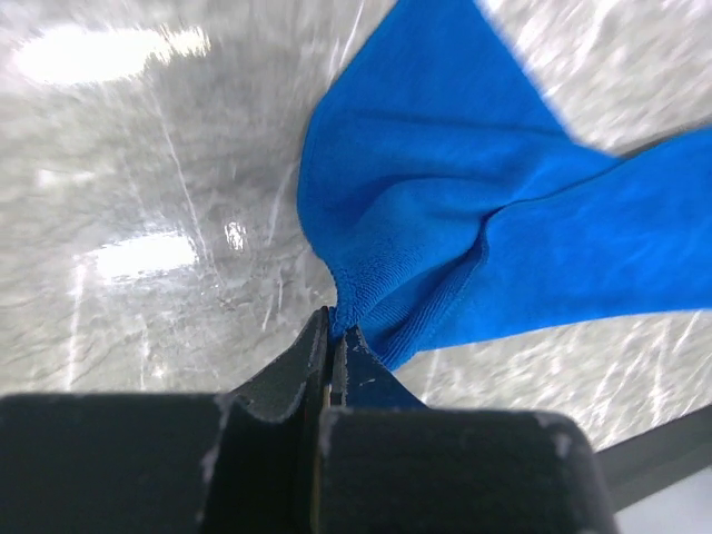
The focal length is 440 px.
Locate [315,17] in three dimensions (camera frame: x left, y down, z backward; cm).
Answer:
(1.9, -12.3, -21.0)

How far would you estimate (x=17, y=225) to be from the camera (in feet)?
0.657

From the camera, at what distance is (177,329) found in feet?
0.809

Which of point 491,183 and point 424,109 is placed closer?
point 424,109

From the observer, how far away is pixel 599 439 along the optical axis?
44.9 cm

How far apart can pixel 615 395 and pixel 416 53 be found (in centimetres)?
38.3

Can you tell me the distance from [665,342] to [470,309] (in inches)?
10.01

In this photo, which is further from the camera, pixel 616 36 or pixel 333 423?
pixel 616 36

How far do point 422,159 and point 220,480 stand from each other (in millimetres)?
238

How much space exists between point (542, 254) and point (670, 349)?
230 millimetres

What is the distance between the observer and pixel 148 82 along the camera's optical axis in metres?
0.196

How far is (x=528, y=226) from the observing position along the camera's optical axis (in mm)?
300

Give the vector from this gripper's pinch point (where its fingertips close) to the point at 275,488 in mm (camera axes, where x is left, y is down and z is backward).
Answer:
(4, 10, 94)

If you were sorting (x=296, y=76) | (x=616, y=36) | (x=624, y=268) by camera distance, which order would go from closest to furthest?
1. (x=296, y=76)
2. (x=616, y=36)
3. (x=624, y=268)

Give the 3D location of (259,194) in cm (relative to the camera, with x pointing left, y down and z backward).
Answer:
(5.1, -4.1, -23.3)

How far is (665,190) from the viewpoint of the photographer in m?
0.328

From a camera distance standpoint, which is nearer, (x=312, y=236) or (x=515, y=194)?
(x=312, y=236)

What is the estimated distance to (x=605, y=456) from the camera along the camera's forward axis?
1.518ft

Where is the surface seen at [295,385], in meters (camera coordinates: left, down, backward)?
(0.011, 0.022, -0.084)

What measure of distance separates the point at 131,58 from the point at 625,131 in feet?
1.017

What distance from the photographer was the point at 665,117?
310 mm

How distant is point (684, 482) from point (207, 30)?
714 millimetres

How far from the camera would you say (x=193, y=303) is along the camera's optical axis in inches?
9.59

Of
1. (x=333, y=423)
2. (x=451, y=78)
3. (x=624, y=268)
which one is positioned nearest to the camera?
(x=333, y=423)

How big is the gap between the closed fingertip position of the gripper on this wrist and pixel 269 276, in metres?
0.114

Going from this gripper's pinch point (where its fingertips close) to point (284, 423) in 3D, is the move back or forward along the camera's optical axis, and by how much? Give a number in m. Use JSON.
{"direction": "back", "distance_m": 0.105}

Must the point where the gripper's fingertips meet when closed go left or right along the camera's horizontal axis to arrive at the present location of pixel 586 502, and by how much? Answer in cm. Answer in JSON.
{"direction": "right", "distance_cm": 2.2}
